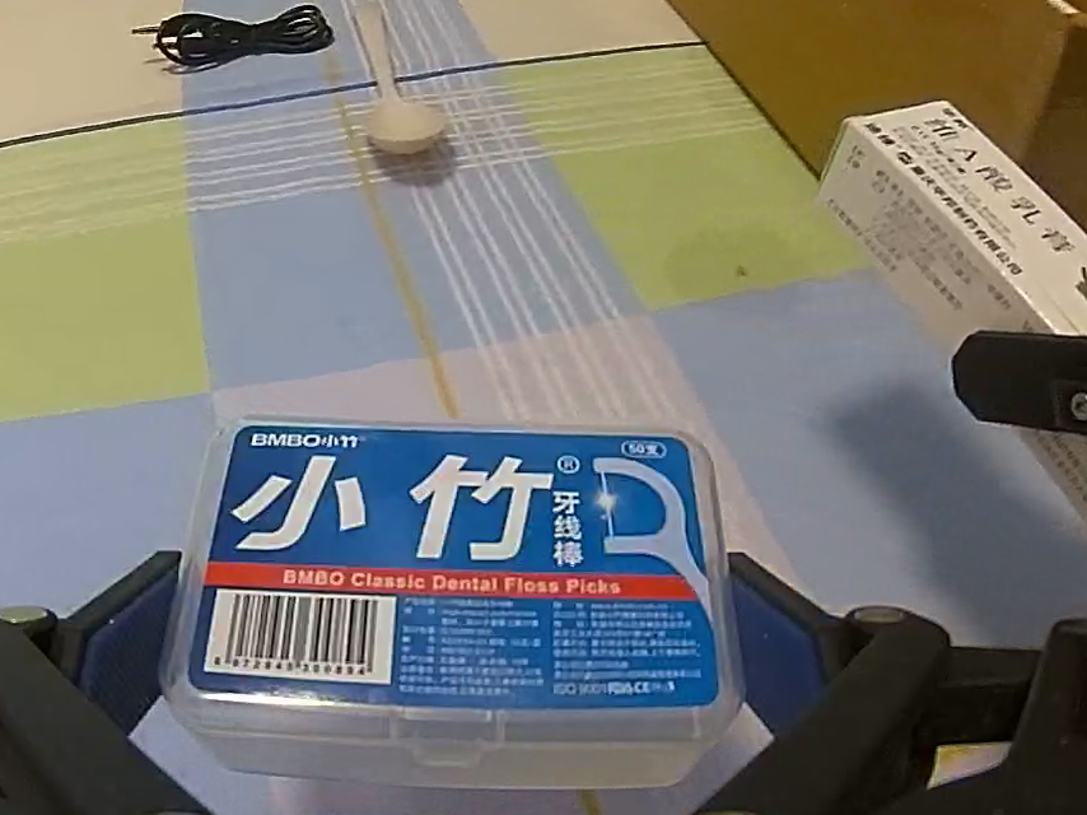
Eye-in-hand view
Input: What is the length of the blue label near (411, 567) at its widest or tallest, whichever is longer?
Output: 7.3 centimeters.
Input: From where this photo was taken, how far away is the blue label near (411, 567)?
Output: 13.3 centimeters.
